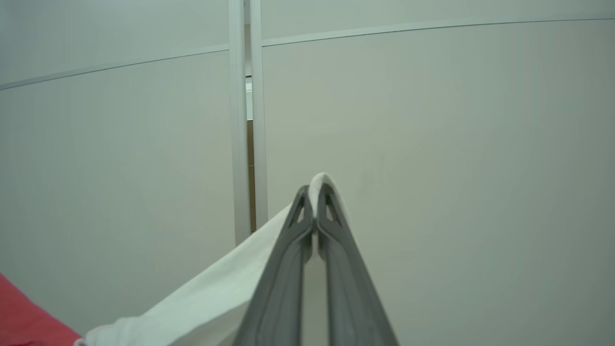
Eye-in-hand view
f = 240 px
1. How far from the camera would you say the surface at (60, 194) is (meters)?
0.615 meters.
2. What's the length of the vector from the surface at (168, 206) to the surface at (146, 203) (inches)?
2.4 inches.
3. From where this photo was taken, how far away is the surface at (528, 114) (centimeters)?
47.9 centimeters.
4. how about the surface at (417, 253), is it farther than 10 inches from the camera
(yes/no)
Yes.
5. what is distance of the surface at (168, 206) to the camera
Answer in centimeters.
59.5 centimeters.
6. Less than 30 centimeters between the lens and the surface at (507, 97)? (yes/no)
No.
